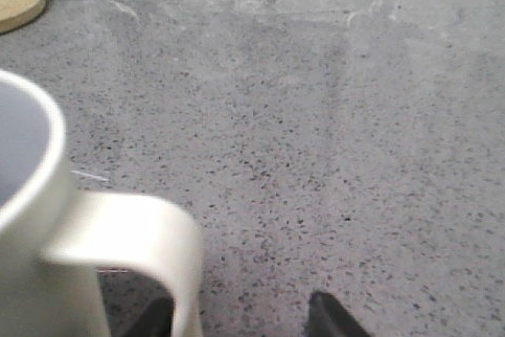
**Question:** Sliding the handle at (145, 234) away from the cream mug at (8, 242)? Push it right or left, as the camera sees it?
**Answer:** Right

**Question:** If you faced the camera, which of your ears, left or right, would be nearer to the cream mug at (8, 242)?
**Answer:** Right

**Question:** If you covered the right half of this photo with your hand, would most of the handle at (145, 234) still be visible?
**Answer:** Yes

